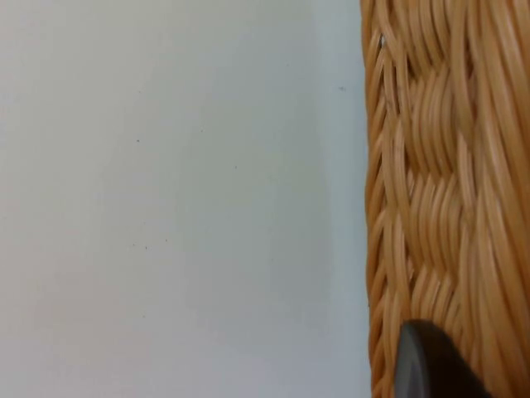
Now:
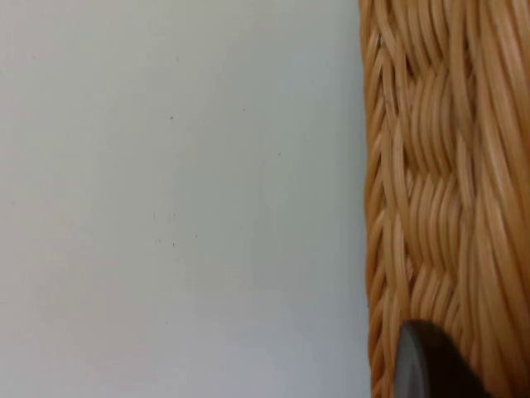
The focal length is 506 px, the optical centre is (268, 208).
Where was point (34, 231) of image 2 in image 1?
[23, 243]
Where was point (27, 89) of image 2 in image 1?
[12, 125]
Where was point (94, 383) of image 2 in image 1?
[82, 371]
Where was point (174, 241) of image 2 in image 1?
[145, 246]
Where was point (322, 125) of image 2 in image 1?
[272, 139]
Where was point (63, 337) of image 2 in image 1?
[52, 331]
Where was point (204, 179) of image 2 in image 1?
[169, 191]
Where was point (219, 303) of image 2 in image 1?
[189, 298]
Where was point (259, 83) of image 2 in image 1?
[212, 107]
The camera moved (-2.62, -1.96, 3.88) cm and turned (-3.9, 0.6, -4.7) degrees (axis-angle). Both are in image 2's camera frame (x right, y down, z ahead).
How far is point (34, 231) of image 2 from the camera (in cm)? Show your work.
Match in image 1: (23, 243)
Lens distortion: small
Corrected for the turn = (23, 243) rotated by (3.9, -0.6, 4.7) degrees = (16, 188)
Parallax in y = 188 − 231 = -43 px
Pixels from centre = 188 − 208 = -20 px
Depth = (focal length × move down − pixels from centre × move ahead) ÷ parallax = (506 × (-1.96) − (-20) × 3.88) ÷ (-43) = (-991.76 − (-77.6)) ÷ (-43) = -914.16 ÷ (-43) = 21.3 cm
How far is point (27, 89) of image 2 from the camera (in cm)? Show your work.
Match in image 1: (12, 125)
Lens distortion: small
Corrected for the turn = (12, 125) rotated by (3.9, -0.6, 4.7) degrees = (11, 67)
Parallax in y = 67 − 89 = -22 px
Pixels from centre = 67 − 208 = -141 px
Depth = (focal length × move down − pixels from centre × move ahead) ÷ parallax = (506 × (-1.96) − (-141) × 3.88) ÷ (-22) = (-991.76 − (-547.08)) ÷ (-22) = -444.68 ÷ (-22) = 20.2 cm
